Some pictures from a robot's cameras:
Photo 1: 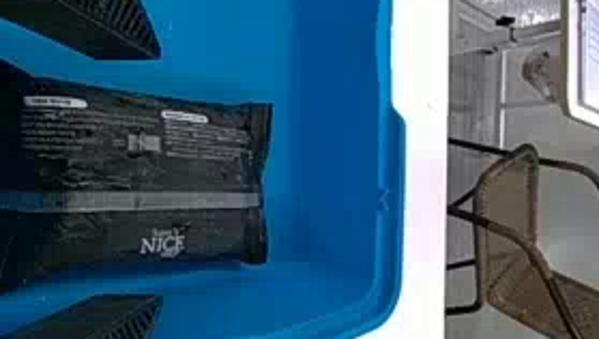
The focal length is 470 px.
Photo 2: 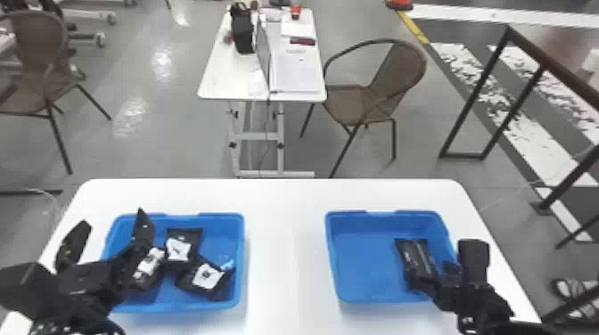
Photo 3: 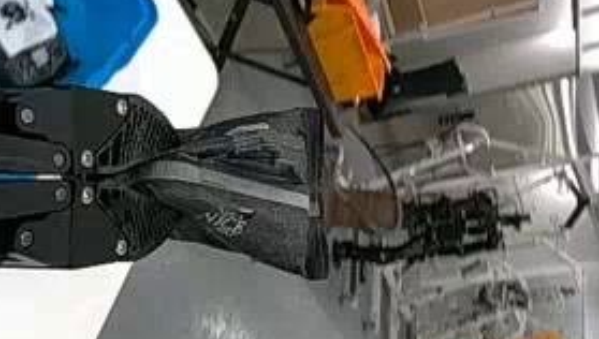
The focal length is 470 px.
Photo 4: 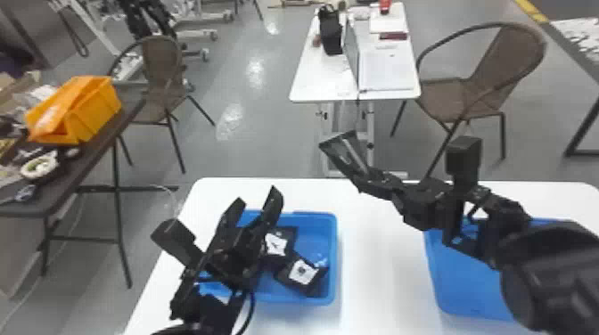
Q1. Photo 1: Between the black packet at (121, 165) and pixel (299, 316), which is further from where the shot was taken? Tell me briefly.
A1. Pixel (299, 316), I'd say.

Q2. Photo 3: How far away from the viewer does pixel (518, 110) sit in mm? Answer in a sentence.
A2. It's 4890 mm away.

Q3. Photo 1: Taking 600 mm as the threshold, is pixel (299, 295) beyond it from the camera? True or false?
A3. false

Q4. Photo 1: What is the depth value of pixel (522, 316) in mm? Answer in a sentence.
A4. It's 1238 mm away.

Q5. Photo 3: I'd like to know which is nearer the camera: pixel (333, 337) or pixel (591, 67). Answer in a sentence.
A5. That would be pixel (333, 337).

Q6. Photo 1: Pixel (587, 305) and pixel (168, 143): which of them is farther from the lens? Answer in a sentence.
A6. The more distant is pixel (587, 305).

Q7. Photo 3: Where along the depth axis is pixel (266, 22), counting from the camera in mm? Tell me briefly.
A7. Maybe 2737 mm.

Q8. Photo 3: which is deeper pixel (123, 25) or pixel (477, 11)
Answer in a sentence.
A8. Pixel (477, 11) lies farther out.

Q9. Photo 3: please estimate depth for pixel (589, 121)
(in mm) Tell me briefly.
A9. Looks like 4831 mm.

